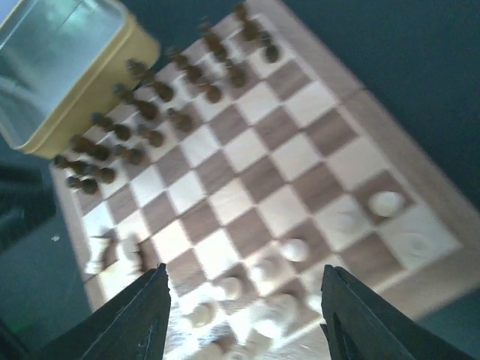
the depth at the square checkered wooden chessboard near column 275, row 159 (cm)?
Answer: Depth: 22.8 cm.
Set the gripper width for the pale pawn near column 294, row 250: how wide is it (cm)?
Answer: Looks like 1.9 cm.
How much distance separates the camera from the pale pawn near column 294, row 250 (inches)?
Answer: Roughly 8.1 in.
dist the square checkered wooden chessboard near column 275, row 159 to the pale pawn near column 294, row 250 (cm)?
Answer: roughly 7.0 cm
